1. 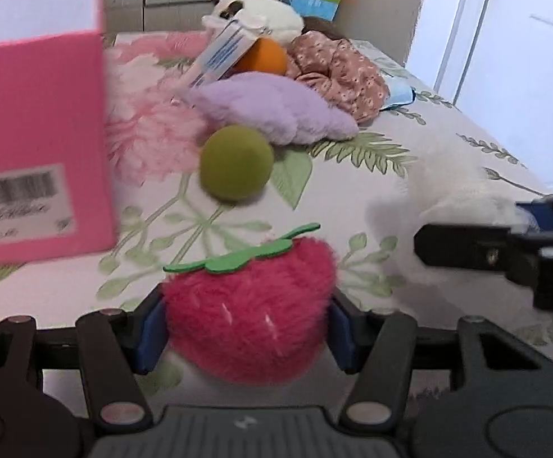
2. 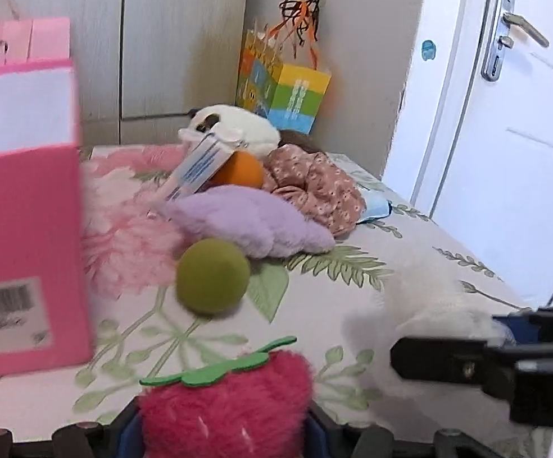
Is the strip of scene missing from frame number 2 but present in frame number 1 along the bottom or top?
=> bottom
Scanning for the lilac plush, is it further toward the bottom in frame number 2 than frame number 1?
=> yes
